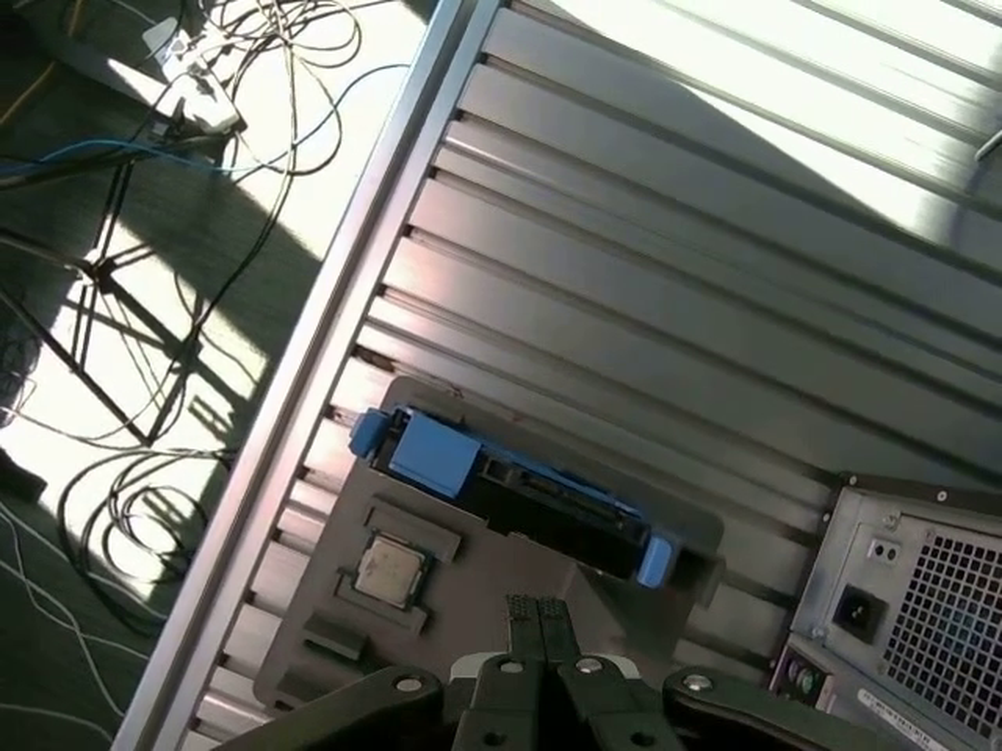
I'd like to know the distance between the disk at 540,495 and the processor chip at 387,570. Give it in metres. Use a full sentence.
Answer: The vector from the disk at 540,495 to the processor chip at 387,570 has a length of 0.165 metres.
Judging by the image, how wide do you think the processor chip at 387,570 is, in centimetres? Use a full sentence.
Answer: Edge to edge, the processor chip at 387,570 spans 3.4 centimetres.
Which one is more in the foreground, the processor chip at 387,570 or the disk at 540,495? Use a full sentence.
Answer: In this photo, of the processor chip at 387,570 and the disk at 540,495, the one closer to the camera is the disk.
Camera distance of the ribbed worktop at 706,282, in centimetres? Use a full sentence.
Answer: The estimated depth of the ribbed worktop at 706,282 from the camera is 38.3 centimetres.
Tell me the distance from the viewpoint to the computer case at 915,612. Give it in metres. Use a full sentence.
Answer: In this image, the depth of the computer case at 915,612 is roughly 0.302 metres.
